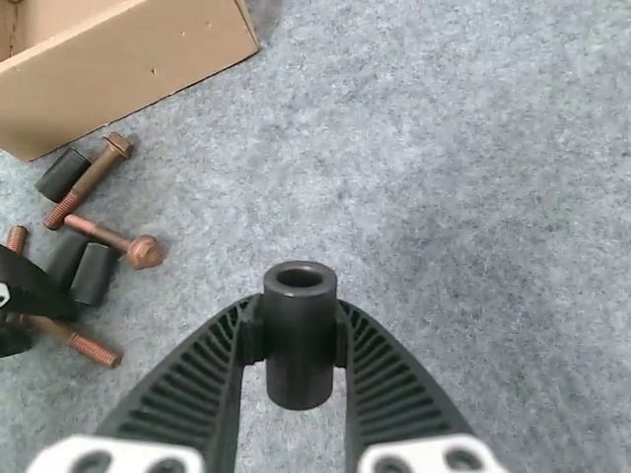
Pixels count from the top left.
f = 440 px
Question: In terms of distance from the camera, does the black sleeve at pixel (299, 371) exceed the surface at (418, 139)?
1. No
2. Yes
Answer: 1. No

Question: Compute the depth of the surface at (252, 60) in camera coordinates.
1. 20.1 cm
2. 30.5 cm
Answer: 2. 30.5 cm

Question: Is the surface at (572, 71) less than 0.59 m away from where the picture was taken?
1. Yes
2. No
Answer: 1. Yes

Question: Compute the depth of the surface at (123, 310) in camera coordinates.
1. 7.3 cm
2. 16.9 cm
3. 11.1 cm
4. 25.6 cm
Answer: 4. 25.6 cm

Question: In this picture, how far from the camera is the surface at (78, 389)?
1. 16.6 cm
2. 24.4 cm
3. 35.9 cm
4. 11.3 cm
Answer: 2. 24.4 cm

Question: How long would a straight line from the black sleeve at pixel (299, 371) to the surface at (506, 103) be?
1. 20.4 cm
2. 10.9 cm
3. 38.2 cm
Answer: 1. 20.4 cm

